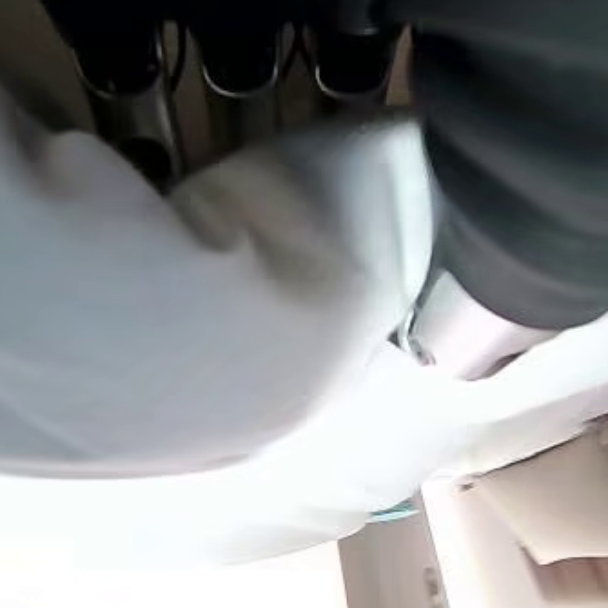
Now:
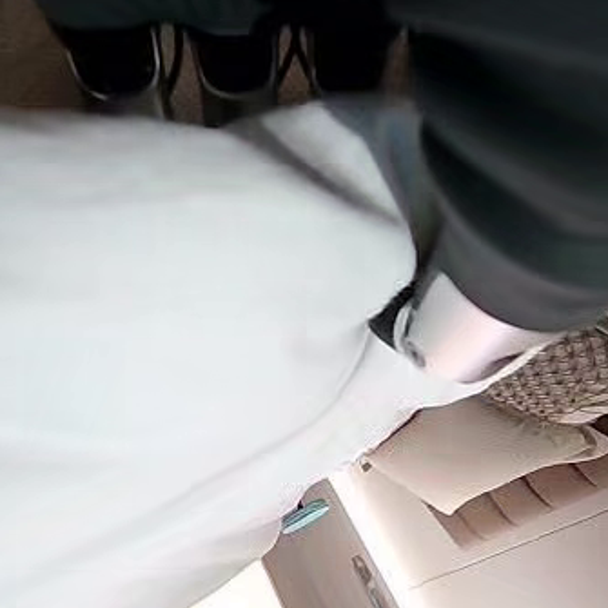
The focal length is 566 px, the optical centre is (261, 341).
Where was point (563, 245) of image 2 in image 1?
on the gripper
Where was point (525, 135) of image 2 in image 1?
on the gripper
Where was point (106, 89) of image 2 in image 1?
on the gripper
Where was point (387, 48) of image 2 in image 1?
on the gripper
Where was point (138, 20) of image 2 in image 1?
on the gripper
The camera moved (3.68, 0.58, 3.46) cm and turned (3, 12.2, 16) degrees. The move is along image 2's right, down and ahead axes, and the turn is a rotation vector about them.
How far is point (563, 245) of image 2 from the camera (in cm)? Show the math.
Match in image 1: it moves with the camera, so can't triangulate
Depth by eye ≈ 8.1 cm
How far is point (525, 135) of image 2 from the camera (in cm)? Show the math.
Match in image 1: it moves with the camera, so can't triangulate
Depth by eye ≈ 6.6 cm
